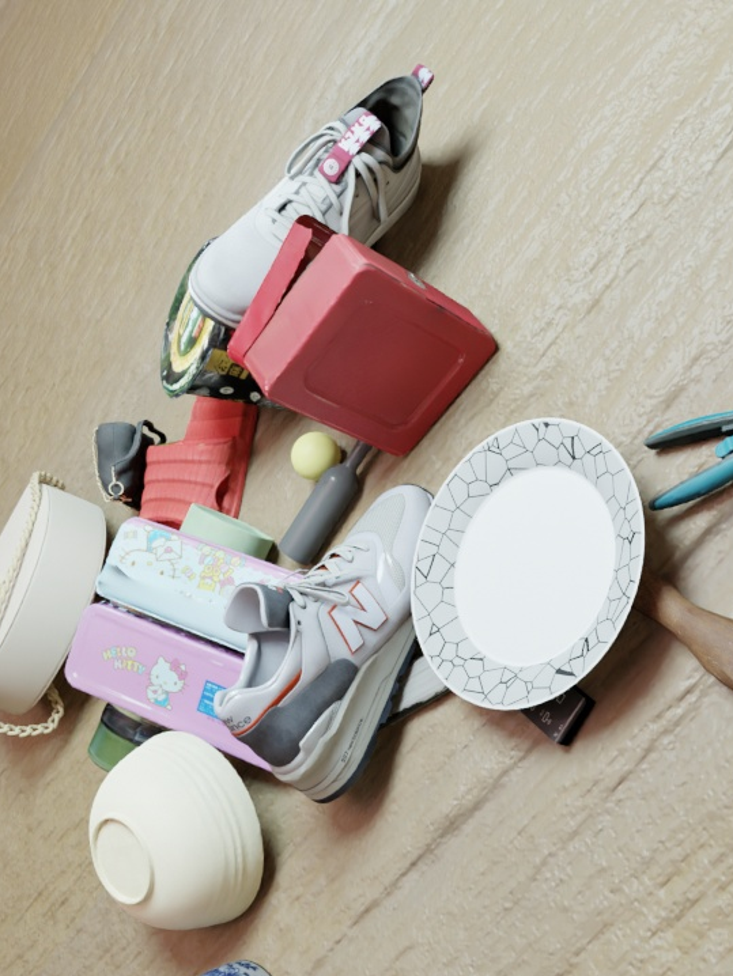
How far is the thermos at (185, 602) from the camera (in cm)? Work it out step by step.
Edge pixels: (222, 514), (93, 761)
Real size across the view ≈ 23.2 cm
Size in pixels = √((222 − 93)² + (761 − 514)²) = 279 px
Focal length ≈ 1250 px
Distance from the camera = focal length × real size ÷ size in pixels = 1250 × 23.2 ÷ 279 = 103.9 cm
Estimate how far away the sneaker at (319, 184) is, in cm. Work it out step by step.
Edge pixels: (195, 306), (432, 72)
Real size across the view ≈ 25.6 cm
Size in pixels = √((432 − 195)² + (306 − 72)²) = 333 px
Distance from the camera = focal length × real size ÷ size in pixels = 1250 × 25.6 ÷ 333 = 96.1 cm
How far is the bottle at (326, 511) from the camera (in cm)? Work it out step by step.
Edge pixels: (366, 443), (291, 562)
Real size across the view ≈ 11.1 cm
Size in pixels = √((366 − 291)² + (562 − 443)²) = 141 px
Distance from the camera = focal length × real size ÷ size in pixels = 1250 × 11.1 ÷ 141 = 98.4 cm
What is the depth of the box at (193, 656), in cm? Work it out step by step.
Edge pixels: (129, 518), (267, 769)
Real size across the view ≈ 22.4 cm
Size in pixels = √((267 − 129)² + (769 − 518)²) = 286 px
Distance from the camera = focal length × real size ÷ size in pixels = 1250 × 22.4 ÷ 286 = 97.9 cm
